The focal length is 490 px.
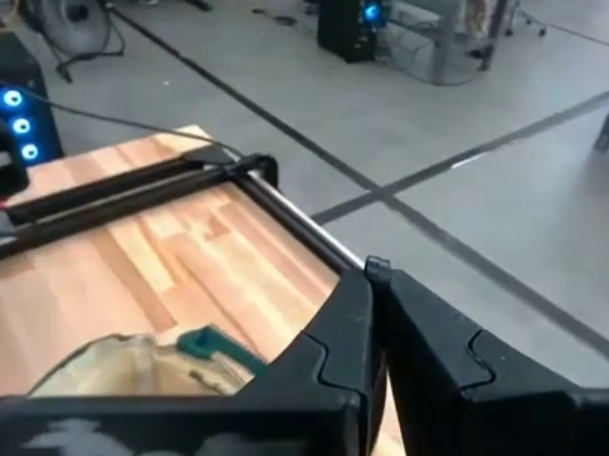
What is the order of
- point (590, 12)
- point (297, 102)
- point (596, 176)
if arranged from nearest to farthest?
point (596, 176) → point (297, 102) → point (590, 12)

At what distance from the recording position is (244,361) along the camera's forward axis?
33.9 cm

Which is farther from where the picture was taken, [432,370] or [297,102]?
[297,102]

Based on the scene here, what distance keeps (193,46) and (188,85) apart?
0.664 metres

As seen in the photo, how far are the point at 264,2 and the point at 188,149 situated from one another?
4171 mm

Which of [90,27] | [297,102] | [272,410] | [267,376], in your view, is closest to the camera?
[272,410]

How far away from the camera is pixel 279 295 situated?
0.560m

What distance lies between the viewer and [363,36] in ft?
11.149

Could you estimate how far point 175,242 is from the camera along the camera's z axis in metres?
0.620

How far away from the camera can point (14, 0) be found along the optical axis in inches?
146.51

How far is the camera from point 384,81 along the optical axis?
127.47 inches

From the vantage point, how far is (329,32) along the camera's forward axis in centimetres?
354.9

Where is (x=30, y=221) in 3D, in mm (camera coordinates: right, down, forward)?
(-326, -8, 604)

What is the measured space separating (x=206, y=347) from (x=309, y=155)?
84.57 inches

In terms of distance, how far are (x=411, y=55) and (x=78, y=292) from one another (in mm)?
3403

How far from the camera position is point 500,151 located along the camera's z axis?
102.05 inches

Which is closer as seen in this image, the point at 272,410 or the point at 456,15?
the point at 272,410

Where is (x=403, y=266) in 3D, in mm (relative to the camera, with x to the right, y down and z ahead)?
(382, 144, 1847)

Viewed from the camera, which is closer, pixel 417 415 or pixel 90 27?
pixel 417 415

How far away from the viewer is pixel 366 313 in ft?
0.269

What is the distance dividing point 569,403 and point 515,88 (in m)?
3.706

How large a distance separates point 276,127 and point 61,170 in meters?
1.999

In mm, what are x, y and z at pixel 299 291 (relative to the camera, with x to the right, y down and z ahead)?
(-5, 72, 566)
